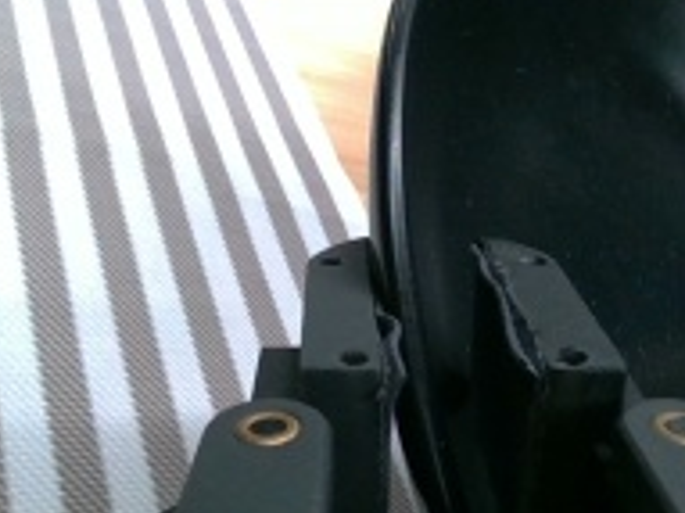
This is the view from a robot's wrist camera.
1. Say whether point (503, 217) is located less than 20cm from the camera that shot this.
Yes.
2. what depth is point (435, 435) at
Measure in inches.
Maybe 3.6in.
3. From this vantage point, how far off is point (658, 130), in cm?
The depth is 21.7cm.
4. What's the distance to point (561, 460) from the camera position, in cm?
Depth: 7.9cm.
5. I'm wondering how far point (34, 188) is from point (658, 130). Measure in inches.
Roughly 7.2in in a straight line.
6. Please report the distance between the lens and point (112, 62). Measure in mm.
I'd say 299mm.
